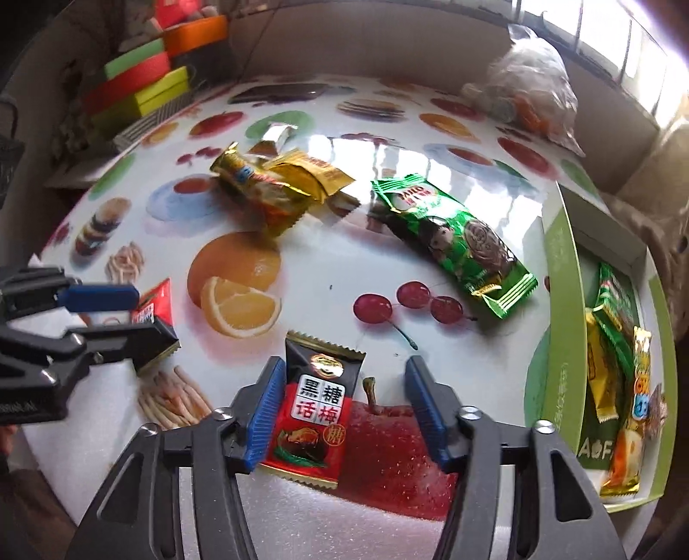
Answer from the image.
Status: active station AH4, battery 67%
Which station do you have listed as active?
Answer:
Station AH4
From this vantage point, how far off is pixel (306,339)? Answer in mm. Format: JSON
Answer:
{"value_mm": 117}
Estimate how far from the lens the point @ (457,241) is. Answer in mm. Format: JSON
Answer:
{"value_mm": 147}
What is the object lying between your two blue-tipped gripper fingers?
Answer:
A black and red candy packet
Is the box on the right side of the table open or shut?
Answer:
The box is open, with its contents showing.
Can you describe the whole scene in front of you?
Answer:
I see a table with a shiny cover printed with fruit and other food, and several wrapped snacks scattered on it. An open box with more snacks inside stands on the right, and a clear plastic bag sits at the back near a barred window. Colourful stacked objects are at the back left, and black gripper parts with blue tips reach in from the left and bottom.
I'd like the distance from the camera to pixel (219,449). Answer in mm. Format: JSON
Answer:
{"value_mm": 59}
Say the depth of the green box @ (560,267). Answer in mm. Format: JSON
Answer:
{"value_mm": 137}
